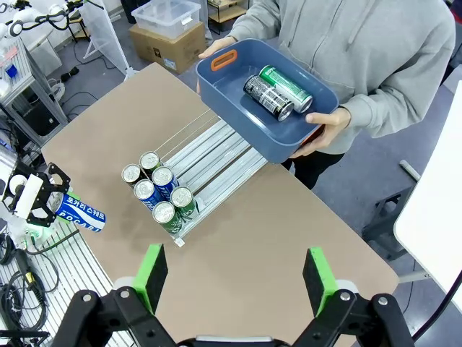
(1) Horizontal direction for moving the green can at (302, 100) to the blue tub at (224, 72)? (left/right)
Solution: Left
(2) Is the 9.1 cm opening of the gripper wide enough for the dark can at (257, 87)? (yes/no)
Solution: Yes
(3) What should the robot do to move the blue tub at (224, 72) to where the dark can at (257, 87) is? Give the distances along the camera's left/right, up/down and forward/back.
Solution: 7.6 cm right / 5.8 cm down / 5.3 cm back
